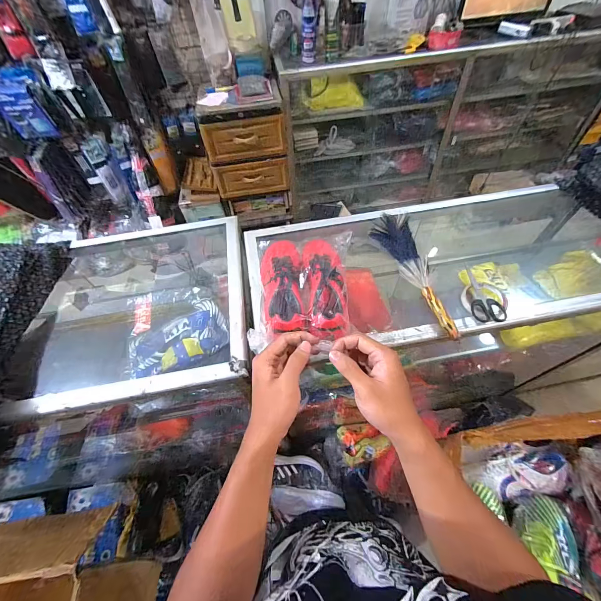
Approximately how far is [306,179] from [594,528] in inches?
72.99

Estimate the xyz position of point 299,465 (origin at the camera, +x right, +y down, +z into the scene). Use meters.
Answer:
(-0.003, 0.620, 1.093)

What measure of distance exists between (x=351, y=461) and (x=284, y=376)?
0.976 metres

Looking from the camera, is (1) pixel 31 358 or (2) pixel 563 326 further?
(2) pixel 563 326

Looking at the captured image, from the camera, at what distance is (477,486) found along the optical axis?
68.7cm

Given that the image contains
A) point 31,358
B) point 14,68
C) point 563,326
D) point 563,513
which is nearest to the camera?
point 31,358

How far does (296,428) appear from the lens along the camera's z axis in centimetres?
124.0

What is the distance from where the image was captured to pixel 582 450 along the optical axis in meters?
0.648

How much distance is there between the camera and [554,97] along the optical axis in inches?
71.25

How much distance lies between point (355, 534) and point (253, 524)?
13.5 centimetres

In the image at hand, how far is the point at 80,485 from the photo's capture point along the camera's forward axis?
3.512 ft

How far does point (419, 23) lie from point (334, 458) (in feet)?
7.304

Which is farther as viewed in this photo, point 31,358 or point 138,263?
point 138,263

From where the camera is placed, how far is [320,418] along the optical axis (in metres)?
1.245

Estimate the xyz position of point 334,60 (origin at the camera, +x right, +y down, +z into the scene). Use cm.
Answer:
(16.9, -117.5, 142.1)

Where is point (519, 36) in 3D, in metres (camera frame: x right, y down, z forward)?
(1.113, -1.339, 1.477)

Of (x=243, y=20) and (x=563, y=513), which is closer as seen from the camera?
(x=563, y=513)

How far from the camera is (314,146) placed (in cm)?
173.2

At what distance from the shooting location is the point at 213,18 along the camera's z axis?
1380mm

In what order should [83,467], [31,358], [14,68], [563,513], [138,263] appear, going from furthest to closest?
[138,263] > [14,68] > [83,467] > [563,513] > [31,358]

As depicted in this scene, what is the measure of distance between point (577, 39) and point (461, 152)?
67.8 centimetres

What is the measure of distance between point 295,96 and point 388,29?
64.5 centimetres

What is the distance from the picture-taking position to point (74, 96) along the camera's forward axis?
1.448 meters
